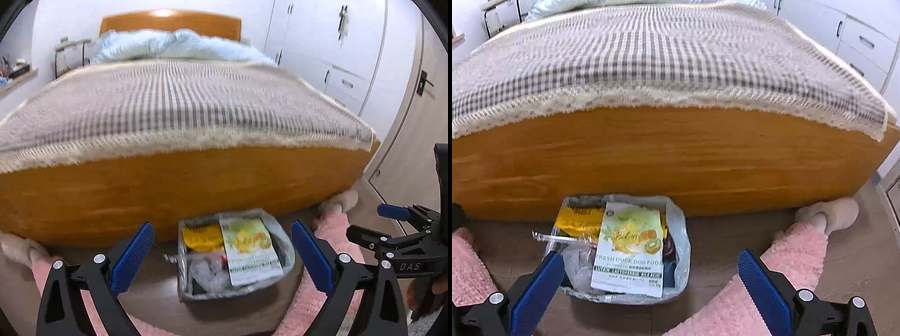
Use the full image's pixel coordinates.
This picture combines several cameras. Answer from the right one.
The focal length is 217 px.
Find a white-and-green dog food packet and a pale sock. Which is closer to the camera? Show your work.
White-and-green dog food packet: at (630, 255), depth: about 37.5 cm
Pale sock: at (828, 214), depth: about 48.9 cm
Depths: 37.5 < 48.9
Closer to the camera: white-and-green dog food packet
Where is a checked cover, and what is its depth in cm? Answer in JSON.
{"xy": [638, 58], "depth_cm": 25.4}
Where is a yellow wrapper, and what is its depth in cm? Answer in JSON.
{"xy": [575, 220], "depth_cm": 41.7}
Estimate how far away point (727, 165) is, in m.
0.394
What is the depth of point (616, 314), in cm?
45.7
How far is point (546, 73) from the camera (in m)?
0.255
